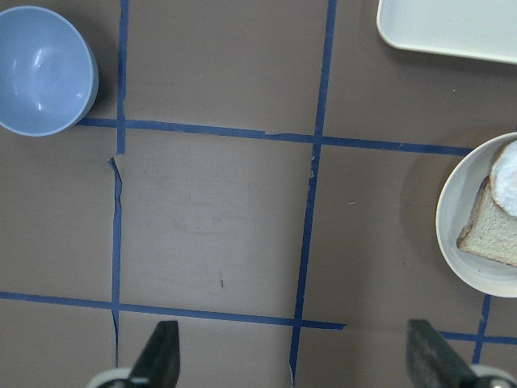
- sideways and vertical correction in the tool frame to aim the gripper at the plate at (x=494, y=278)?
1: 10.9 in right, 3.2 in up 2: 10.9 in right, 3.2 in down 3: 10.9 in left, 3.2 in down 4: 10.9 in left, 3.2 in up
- 2: 10.9 in right, 3.2 in down
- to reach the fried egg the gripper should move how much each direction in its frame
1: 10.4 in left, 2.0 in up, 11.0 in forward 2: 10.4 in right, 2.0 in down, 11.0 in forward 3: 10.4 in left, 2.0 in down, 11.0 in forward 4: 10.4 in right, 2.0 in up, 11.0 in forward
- 4: 10.4 in right, 2.0 in up, 11.0 in forward
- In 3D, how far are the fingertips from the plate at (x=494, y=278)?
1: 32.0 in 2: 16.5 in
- 2: 16.5 in
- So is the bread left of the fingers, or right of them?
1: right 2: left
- 1: right
